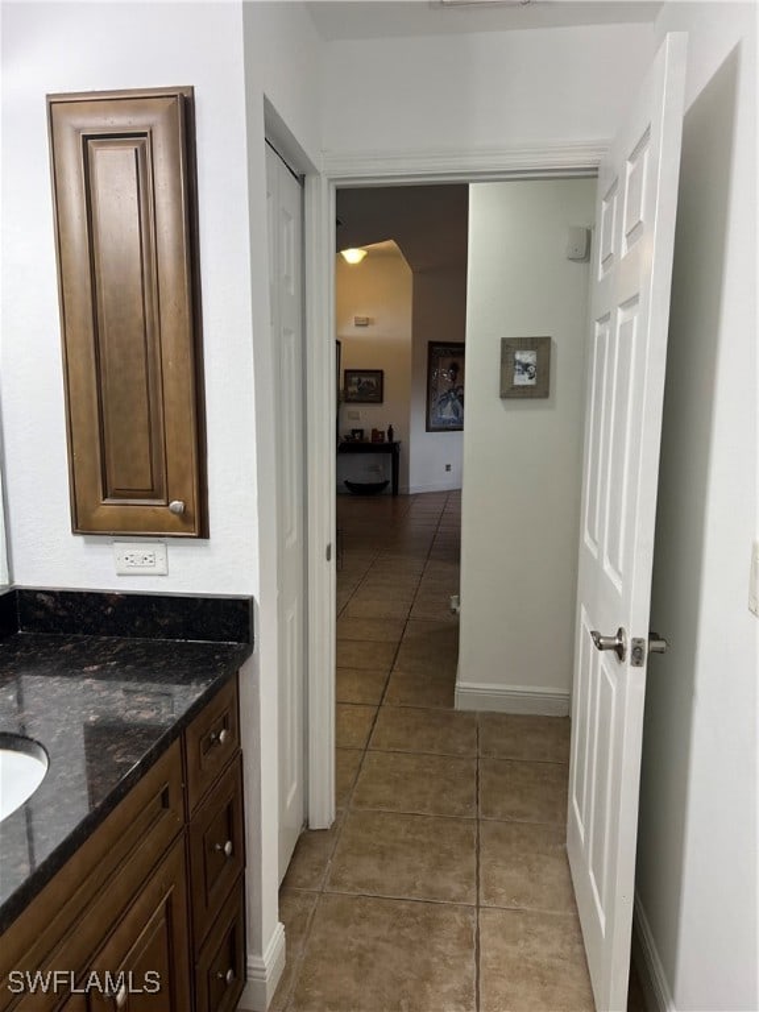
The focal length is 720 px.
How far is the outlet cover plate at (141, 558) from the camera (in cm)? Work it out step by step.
Edge pixels: (114, 558), (168, 559)
Real size ≈ 12.1 cm
Size in the image = √((168 - 114)² + (559 - 558)²) = 54 px
Distance = focal length × real size / size in the image = 720 × 12.1 / 54 = 161.3 cm
